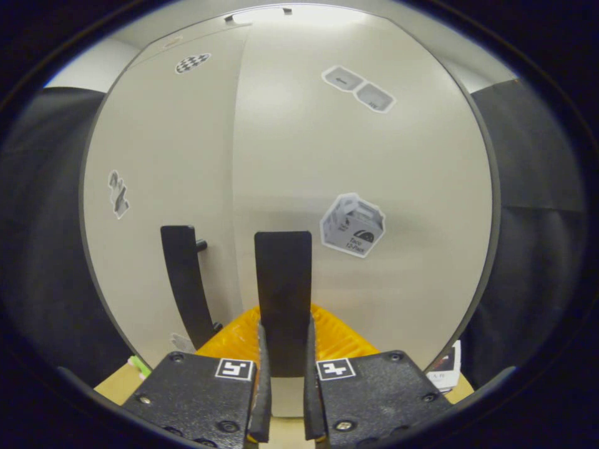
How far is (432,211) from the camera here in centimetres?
13.0

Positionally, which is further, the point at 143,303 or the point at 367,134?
the point at 143,303

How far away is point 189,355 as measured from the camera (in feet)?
0.19

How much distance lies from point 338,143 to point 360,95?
0.06m

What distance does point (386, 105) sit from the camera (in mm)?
121

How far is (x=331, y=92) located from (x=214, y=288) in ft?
0.66

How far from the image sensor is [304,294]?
10.5 cm

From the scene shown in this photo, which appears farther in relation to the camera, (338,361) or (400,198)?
(400,198)

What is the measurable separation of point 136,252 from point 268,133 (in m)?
0.17

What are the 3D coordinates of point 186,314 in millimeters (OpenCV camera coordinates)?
(-79, 73, 112)

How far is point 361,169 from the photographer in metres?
0.13

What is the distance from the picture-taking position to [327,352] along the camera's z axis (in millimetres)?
76

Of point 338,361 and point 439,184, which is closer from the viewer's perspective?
point 338,361

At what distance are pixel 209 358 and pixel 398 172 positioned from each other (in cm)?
16.6

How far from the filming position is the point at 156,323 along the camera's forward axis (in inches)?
6.19

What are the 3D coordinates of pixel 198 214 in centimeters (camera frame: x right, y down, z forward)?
(-7.8, -0.9, 14.1)

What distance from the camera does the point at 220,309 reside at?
0.15 meters
